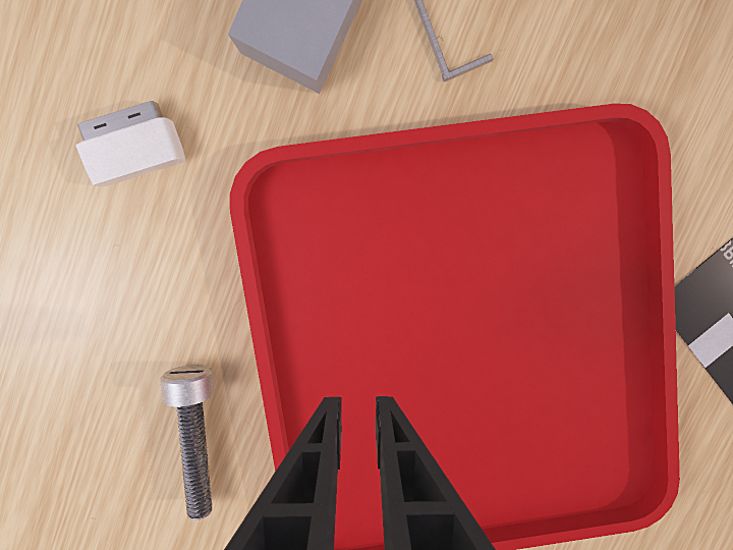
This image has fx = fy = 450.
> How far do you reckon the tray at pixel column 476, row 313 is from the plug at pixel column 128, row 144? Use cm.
17.6 cm or so.
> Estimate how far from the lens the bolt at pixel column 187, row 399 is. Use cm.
Depth: 20.0 cm.
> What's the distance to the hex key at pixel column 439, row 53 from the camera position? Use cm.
That's 20.2 cm.
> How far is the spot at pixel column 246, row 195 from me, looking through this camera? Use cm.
Approximately 20.2 cm.
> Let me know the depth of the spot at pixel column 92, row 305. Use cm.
The camera is 21.4 cm from the spot at pixel column 92, row 305.
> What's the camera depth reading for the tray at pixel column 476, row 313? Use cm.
It's roughly 22.0 cm from the lens.
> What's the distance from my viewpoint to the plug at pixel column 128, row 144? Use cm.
It's roughly 19.3 cm from the lens.
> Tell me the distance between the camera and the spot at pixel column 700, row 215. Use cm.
Roughly 22.2 cm.
